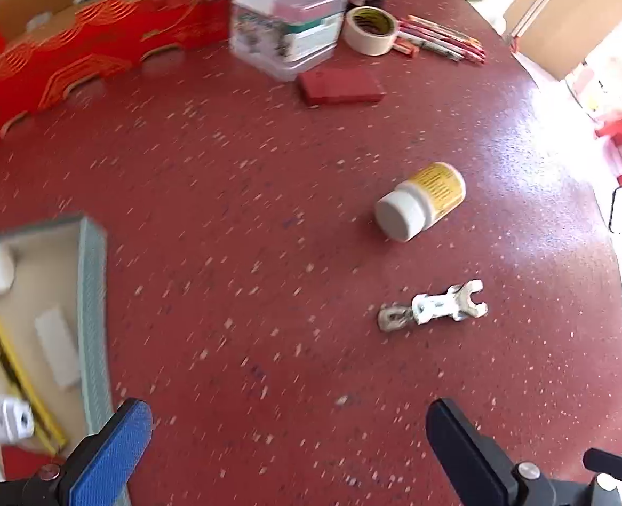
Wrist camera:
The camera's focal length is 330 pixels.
is the yellow-labelled bottle at pixel (422, 201) more distant from the lens than the point at (352, 125) Answer: no
Is the red speckled worktop at pixel (276, 243) less than 0.1 m away from where the picture was taken? Answer: no
Let me know the depth of the tray at pixel (92, 317). Answer: 0.156 m
What distance is the metal clip at pixel (436, 309) from the camera at? Answer: 0.198 m
If I'm looking through this camera, how far away is the point at (423, 206)? Answer: 0.201 m
Depth check: which is nearer the camera, the point at (557, 182) or the point at (13, 394)? Answer: the point at (13, 394)
Given the point at (224, 385) and the point at (336, 224), return the one closer to the camera. Answer: the point at (224, 385)
How far off is the point at (423, 246) from whoever took this picture? Answer: 0.224 m
